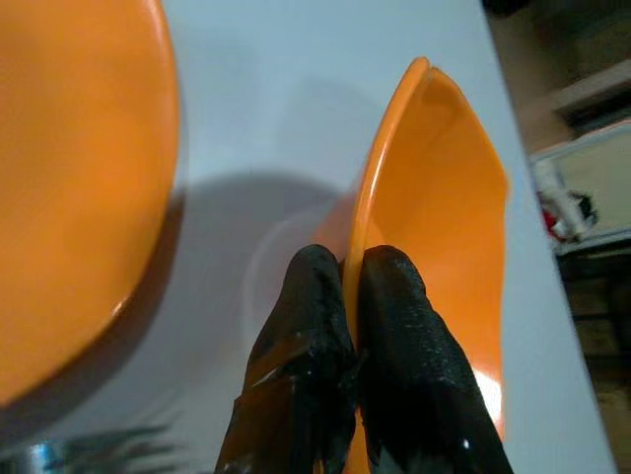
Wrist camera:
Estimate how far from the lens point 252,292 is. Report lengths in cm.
It's about 17.4 cm away.
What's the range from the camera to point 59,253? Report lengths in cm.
12.5 cm, roughly.
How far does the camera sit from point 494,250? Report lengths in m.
Its depth is about 0.207 m.
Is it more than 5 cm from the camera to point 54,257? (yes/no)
yes
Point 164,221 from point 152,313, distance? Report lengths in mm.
roughly 35 mm
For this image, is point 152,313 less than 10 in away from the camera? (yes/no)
yes
